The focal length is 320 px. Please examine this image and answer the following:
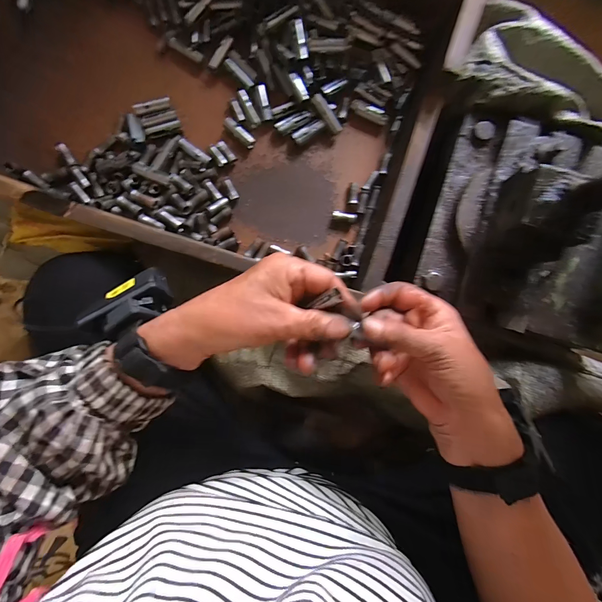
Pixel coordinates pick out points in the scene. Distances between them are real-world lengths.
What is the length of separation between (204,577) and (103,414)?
129 millimetres

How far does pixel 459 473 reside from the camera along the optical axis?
25.2 cm

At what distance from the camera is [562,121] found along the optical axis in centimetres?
31.9

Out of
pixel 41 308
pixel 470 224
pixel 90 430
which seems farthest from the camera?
pixel 470 224

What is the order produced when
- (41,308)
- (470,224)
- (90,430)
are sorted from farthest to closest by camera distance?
(470,224) > (41,308) > (90,430)

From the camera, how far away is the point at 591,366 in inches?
14.53

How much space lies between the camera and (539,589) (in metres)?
0.233

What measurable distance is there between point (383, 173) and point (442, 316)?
18.8cm

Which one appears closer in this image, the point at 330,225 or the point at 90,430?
the point at 90,430

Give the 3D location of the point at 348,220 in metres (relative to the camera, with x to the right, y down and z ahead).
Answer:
(0.053, -0.091, 0.357)

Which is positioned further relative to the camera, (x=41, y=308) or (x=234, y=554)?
(x=41, y=308)

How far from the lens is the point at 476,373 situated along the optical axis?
23.3cm

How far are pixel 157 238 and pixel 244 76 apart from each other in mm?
198

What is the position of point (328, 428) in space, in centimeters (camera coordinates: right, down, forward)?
(6.7, 31.4, 78.3)

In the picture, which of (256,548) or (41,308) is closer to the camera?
(256,548)

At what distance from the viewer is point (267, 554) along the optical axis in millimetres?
239

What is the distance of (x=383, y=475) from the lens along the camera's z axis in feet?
1.484

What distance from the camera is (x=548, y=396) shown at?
0.353 metres

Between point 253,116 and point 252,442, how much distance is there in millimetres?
383

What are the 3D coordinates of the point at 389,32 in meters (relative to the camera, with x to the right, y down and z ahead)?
(0.095, -0.287, 0.340)

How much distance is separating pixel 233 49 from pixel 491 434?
432 millimetres

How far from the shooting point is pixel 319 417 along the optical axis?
0.787 metres

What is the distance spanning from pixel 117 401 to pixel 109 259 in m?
0.186
